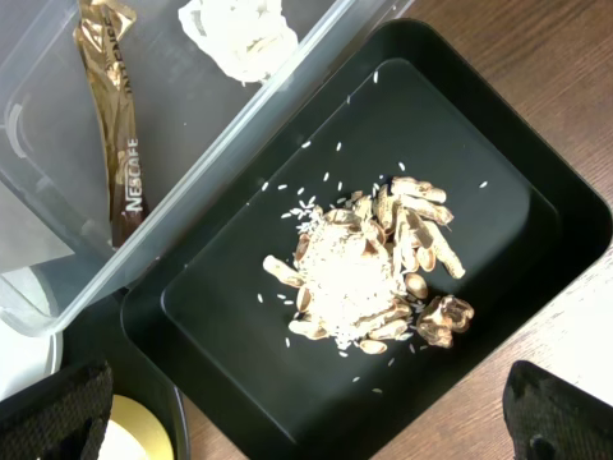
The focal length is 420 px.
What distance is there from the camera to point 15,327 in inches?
8.35

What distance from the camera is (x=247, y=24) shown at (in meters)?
0.24

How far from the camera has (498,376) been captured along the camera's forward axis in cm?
29.4

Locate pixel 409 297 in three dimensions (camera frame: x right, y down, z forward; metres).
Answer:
(0.071, 0.046, 0.287)

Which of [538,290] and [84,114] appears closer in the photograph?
[538,290]

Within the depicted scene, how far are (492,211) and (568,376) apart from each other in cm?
12.9

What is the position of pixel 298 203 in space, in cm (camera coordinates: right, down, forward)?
(-0.6, -1.8, 29.4)

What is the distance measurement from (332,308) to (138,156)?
6.58 inches

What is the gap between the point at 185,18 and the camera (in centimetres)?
25.7

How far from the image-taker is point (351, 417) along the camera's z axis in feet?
1.00

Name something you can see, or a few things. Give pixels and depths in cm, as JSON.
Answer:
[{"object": "shiny gold-brown crinkled wrapper", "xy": [119, 115], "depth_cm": 27.4}, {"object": "black tray", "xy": [565, 219], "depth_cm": 27.5}]

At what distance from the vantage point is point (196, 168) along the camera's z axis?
7.53 inches

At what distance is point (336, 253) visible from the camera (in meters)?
0.28

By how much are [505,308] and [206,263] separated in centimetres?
21.2

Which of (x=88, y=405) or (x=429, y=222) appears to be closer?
(x=88, y=405)

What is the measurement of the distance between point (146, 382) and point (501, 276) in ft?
0.89

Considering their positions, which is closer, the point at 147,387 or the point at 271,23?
the point at 271,23

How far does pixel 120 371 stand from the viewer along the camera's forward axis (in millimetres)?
317
